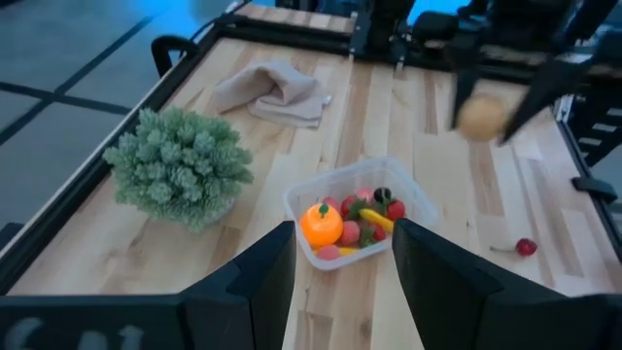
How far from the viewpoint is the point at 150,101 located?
1.795 ft

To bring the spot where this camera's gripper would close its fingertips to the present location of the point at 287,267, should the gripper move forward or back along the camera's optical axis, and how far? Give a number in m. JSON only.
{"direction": "back", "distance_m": 0.023}

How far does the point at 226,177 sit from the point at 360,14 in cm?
64.6

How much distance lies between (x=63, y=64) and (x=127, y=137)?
2533 mm

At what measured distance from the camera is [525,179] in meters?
0.503

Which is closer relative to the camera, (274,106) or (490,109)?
(490,109)

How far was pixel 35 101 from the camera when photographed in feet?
6.269

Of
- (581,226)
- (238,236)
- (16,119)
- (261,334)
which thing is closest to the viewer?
(261,334)

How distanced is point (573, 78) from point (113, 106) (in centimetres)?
224.7

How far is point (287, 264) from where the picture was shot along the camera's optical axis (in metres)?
0.087

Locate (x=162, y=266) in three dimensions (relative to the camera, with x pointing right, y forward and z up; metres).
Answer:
(-0.182, 0.377, -0.106)

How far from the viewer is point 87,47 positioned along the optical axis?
235.1 cm

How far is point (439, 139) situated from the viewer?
552 millimetres

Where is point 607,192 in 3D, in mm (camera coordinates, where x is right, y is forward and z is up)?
(455, 482, -23)

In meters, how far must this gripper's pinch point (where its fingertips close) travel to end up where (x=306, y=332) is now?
0.274

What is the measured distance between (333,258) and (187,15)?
3.072m

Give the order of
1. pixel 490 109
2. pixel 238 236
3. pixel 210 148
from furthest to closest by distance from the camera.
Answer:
1. pixel 238 236
2. pixel 210 148
3. pixel 490 109

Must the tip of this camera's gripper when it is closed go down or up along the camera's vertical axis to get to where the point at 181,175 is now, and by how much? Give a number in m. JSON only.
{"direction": "up", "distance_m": 0.022}

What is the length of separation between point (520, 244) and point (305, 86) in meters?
0.419

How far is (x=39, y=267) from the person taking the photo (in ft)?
1.203

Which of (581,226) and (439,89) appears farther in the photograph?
(439,89)

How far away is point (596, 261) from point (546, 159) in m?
0.186

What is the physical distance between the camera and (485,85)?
673 mm

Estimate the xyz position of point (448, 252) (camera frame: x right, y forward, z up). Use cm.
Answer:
(3.3, 7.7, -1.8)

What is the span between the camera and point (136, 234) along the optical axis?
401 mm

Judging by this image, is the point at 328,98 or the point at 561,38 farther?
the point at 328,98

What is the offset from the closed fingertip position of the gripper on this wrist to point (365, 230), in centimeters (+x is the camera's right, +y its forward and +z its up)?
(5.5, 28.7, -4.7)
